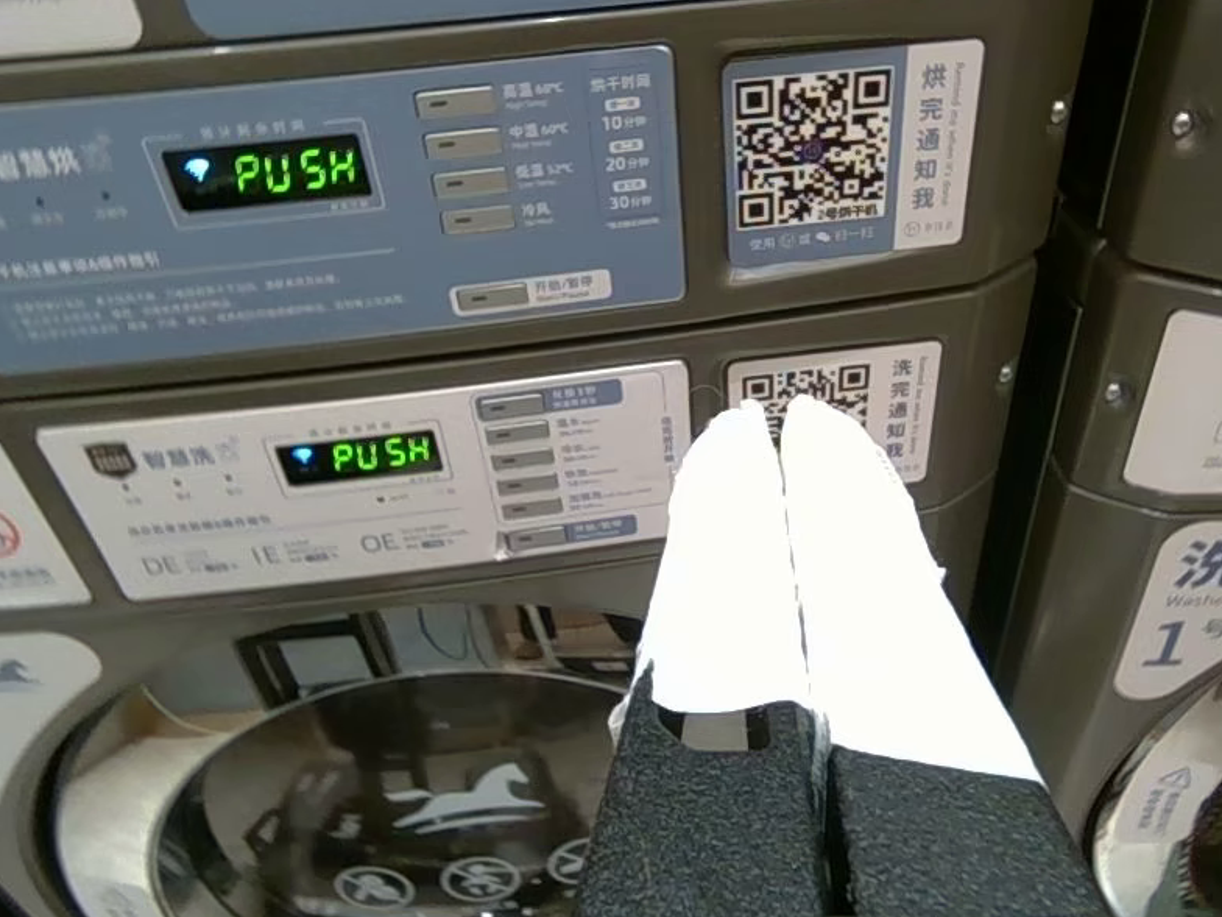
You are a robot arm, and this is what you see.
Prompt: If we moved the QR sticker instead of the camera, which way sideways would it need to go to be horizontally centred in the photo?
Response: left

Prompt: With the gripper fingers opening to 0.03 m, is the QR sticker too wide to fit between them? Answer yes or no.
Response: yes

